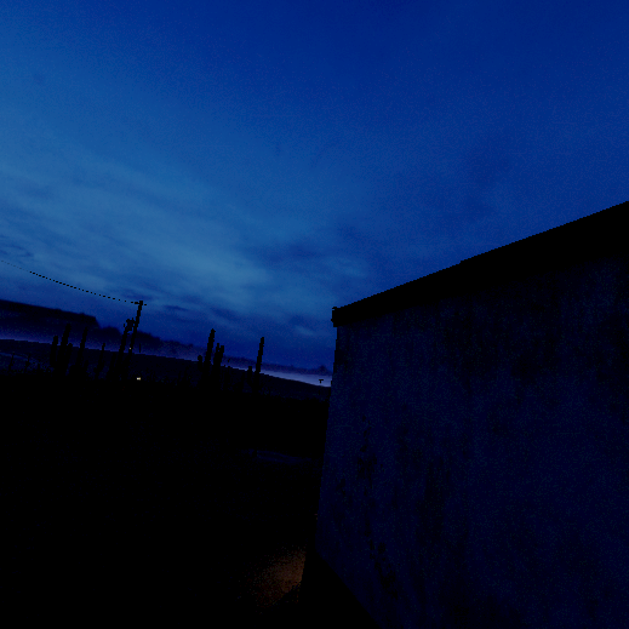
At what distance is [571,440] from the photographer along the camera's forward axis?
7.68 ft

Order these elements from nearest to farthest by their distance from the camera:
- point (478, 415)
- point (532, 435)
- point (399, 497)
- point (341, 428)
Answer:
1. point (532, 435)
2. point (478, 415)
3. point (399, 497)
4. point (341, 428)

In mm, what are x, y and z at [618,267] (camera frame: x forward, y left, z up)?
(2229, -1809, 276)

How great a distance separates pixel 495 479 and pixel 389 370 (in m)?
1.78

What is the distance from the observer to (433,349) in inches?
148

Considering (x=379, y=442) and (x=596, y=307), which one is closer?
(x=596, y=307)

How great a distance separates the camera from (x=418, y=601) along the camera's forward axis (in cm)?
338

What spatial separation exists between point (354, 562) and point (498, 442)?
264cm

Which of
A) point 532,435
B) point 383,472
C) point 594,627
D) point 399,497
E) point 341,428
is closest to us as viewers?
point 594,627

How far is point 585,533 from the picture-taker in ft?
7.16

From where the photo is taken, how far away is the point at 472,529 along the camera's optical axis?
9.70 ft

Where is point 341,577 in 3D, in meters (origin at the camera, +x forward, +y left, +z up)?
(4.71, -0.35, -3.14)

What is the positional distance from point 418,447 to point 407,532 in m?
0.78

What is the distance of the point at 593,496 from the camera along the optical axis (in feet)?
7.14

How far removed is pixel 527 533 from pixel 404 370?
6.20ft

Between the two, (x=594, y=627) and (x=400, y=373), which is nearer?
(x=594, y=627)

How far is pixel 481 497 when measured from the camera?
2917 millimetres

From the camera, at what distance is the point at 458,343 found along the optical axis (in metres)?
3.43

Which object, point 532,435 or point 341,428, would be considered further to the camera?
point 341,428

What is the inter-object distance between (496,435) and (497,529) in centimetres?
63

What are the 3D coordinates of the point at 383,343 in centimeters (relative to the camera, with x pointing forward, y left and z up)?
(469, -87, -36)

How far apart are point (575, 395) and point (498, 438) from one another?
27.1 inches

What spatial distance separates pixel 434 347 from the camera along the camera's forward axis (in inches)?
148
